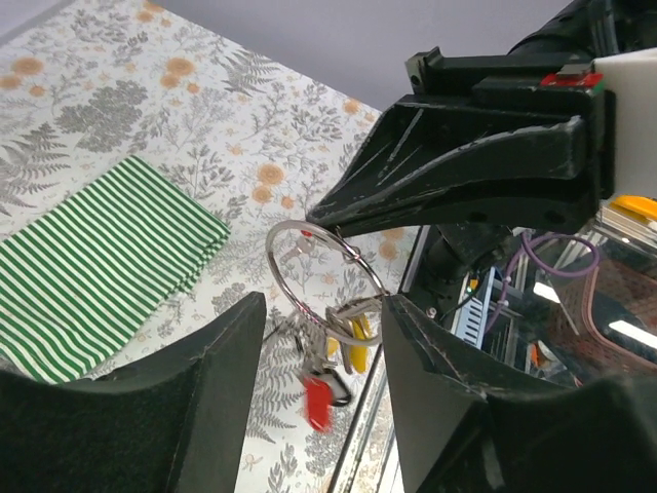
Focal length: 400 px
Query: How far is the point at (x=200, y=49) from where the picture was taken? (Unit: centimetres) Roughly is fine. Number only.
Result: 71
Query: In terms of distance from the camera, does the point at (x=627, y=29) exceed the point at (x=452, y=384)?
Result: yes
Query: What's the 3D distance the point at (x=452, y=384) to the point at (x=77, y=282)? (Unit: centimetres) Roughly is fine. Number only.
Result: 50
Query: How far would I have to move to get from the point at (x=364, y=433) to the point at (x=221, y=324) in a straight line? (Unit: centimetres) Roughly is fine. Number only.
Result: 41
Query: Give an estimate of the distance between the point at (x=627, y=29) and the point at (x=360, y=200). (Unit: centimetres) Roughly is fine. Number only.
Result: 15
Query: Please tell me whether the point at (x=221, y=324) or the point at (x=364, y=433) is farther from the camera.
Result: point at (x=364, y=433)
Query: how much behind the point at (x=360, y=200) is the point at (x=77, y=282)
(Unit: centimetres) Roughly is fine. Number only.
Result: 26
